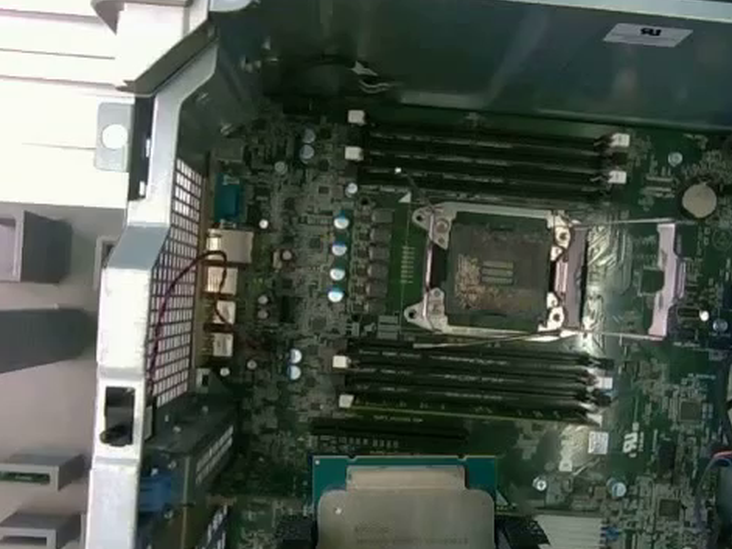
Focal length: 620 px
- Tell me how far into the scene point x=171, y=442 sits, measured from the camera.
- Around 25.5 centimetres.
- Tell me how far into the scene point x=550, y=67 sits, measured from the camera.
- Around 29.4 centimetres.
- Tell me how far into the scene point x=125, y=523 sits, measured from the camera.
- Around 20.1 centimetres.
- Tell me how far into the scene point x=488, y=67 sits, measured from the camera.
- Around 30.3 centimetres.
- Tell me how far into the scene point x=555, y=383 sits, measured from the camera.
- Around 35.4 centimetres.
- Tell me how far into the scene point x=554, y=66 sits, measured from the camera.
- Around 29.2 centimetres.
